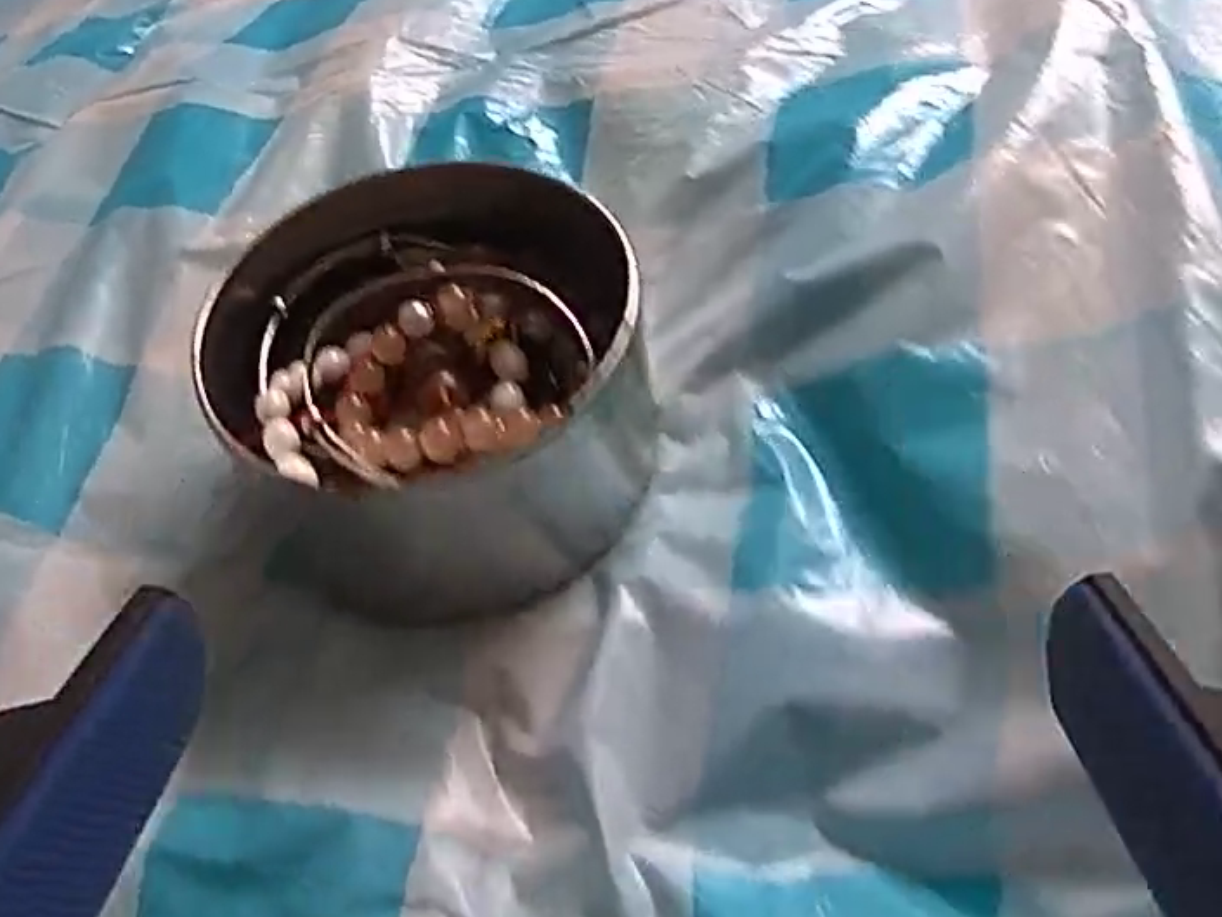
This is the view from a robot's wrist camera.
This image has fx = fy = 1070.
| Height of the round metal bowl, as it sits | 1.2 inches |
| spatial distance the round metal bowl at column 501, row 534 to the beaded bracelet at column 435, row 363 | 1.8 inches |
